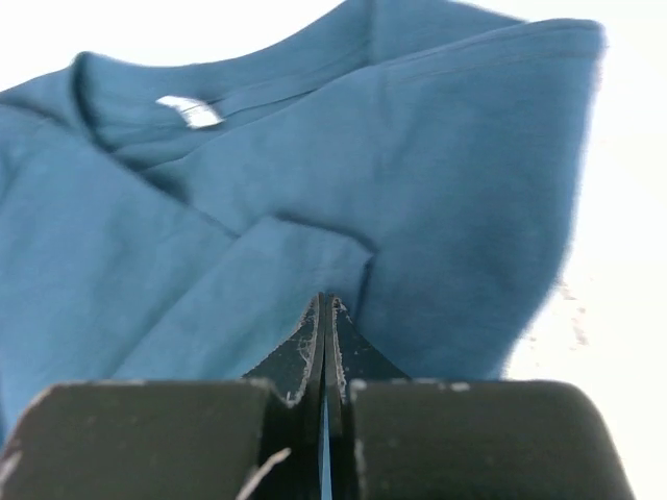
Measured from the camera, the point at (x=608, y=44) is 129 millimetres away.
Of the point at (x=236, y=290) and the point at (x=577, y=113), the one sitting further away is the point at (x=236, y=290).
The z-distance from the camera to the point at (x=54, y=211) is 192 millimetres.
The camera is separated from the point at (x=178, y=69) by 181 millimetres.
The point at (x=547, y=191) is at a depth of 132 millimetres.
Relative to the camera, the point at (x=508, y=292) sits at a depth of 133 millimetres.
The actual distance between the point at (x=236, y=290) and the point at (x=54, y=211) is close to 108 millimetres.
